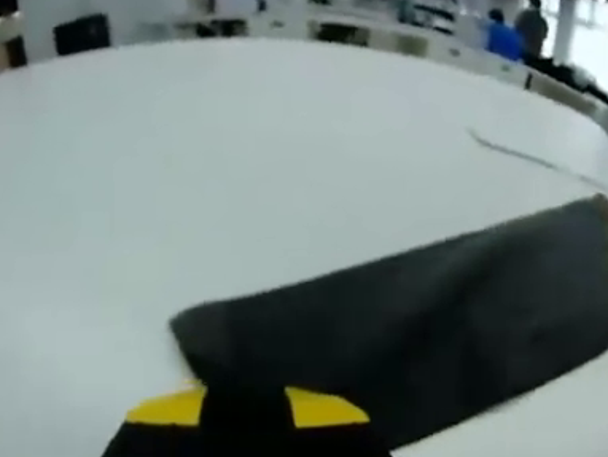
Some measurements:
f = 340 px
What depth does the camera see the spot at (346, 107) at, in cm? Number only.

39.9

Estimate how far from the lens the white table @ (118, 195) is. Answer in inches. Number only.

8.7

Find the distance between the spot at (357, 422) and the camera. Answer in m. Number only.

0.087

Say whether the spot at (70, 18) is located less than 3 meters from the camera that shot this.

Yes.

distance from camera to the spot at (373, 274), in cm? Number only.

16.6

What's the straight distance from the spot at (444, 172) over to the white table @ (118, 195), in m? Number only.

0.274

